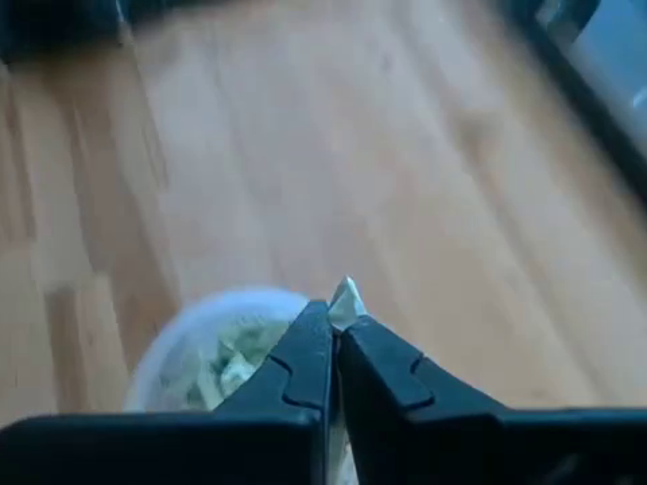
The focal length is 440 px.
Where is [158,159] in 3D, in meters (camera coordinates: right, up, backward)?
(-0.125, 0.063, -0.323)

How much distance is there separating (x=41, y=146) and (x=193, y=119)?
11.9cm

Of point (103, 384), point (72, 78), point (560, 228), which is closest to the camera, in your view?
point (103, 384)

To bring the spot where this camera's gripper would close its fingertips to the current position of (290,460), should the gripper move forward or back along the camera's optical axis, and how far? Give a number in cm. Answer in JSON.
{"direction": "back", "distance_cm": 7.3}

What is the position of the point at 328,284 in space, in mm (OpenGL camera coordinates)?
(2, -28, -293)

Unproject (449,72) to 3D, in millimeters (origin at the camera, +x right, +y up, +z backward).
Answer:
(103, 141, -369)

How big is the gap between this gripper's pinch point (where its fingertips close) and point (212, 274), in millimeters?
197

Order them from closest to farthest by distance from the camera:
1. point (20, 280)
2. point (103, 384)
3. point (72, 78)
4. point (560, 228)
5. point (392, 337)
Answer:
1. point (392, 337)
2. point (103, 384)
3. point (20, 280)
4. point (560, 228)
5. point (72, 78)

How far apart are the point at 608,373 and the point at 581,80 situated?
0.23 m

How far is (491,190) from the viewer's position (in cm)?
32.7

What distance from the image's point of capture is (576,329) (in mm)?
291

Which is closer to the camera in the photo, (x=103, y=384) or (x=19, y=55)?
(x=103, y=384)

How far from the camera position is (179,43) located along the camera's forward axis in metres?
0.37

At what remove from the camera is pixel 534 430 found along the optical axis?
0.120 feet

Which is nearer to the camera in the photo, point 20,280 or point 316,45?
point 20,280

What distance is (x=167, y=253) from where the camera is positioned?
29.4 cm

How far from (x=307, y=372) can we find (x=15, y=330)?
0.28 metres

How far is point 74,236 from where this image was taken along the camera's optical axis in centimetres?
29.5

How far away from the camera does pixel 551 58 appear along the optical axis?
0.37 meters

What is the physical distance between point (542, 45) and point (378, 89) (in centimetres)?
14.6

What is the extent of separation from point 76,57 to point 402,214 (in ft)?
0.99

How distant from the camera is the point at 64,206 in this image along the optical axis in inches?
11.92

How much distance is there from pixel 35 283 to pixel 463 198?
303 millimetres

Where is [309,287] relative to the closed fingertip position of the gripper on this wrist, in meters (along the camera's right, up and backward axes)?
(-0.012, -0.011, -0.181)

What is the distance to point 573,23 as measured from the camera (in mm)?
385

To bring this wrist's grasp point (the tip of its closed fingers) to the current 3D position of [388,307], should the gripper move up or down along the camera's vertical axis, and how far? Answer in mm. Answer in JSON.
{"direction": "down", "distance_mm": 24}

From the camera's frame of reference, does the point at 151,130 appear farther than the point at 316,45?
No
